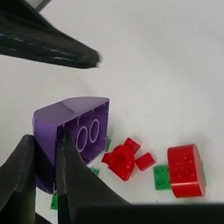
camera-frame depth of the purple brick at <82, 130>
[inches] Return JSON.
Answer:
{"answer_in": 6.2}
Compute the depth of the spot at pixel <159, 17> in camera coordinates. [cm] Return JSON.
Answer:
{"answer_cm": 55.0}
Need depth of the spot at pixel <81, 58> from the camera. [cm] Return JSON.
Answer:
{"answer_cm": 13.2}
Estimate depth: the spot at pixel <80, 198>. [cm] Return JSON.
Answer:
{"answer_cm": 7.8}
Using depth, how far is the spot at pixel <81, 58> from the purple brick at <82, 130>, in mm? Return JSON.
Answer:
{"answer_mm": 40}
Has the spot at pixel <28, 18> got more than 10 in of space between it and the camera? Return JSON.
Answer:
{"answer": false}
